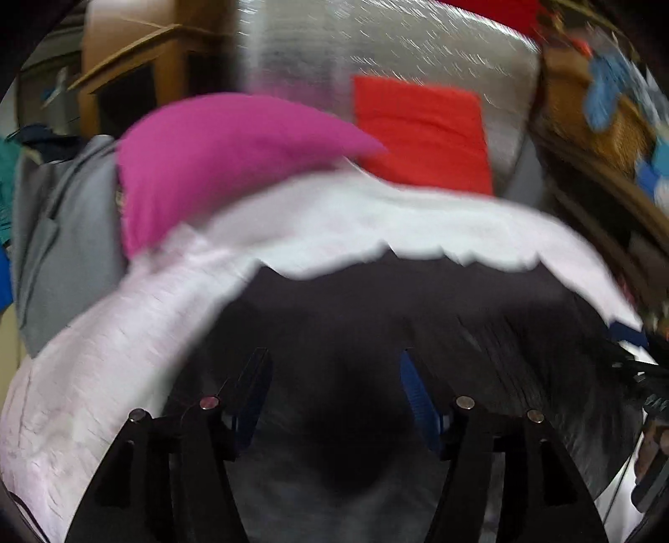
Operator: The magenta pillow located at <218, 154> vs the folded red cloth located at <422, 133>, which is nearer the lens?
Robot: magenta pillow
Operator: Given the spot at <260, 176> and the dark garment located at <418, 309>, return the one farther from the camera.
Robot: spot at <260, 176>
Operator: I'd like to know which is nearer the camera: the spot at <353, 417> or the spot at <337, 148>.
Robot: spot at <353, 417>
